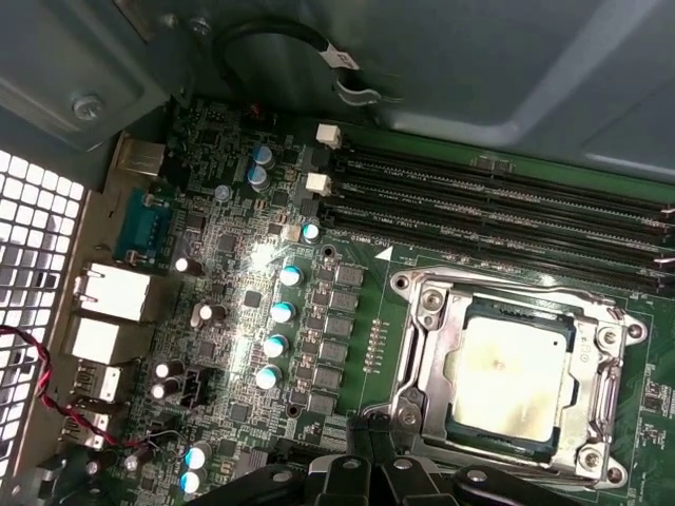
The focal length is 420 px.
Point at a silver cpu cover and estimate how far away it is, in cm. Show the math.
Pixel: (509, 376)
Opposite edges: (399, 360), (617, 395)
Apparent span = √((617 − 399)² + (395 − 360)²) = 221 px
Real span ≈ 8.3 cm
Depth = focal length × real span / apparent span = 420 × 8.3 / 221 = 15.8 cm
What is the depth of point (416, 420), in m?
0.160
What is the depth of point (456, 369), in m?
0.161
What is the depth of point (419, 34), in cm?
12.3
